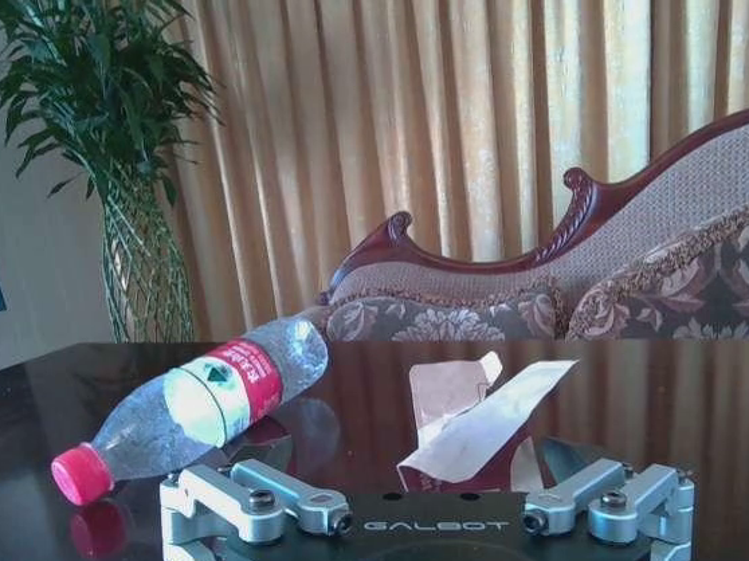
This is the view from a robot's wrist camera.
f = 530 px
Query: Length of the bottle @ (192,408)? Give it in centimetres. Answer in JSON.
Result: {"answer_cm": 21}
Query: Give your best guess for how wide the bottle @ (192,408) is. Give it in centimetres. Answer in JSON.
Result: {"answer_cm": 6}
